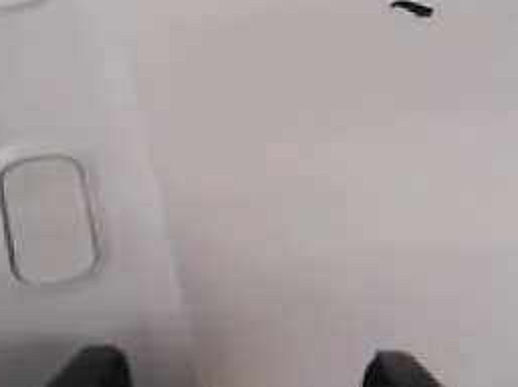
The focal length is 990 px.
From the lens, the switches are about 135 millimetres away.
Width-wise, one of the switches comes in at 12 millimetres.
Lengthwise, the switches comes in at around 18 millimetres.
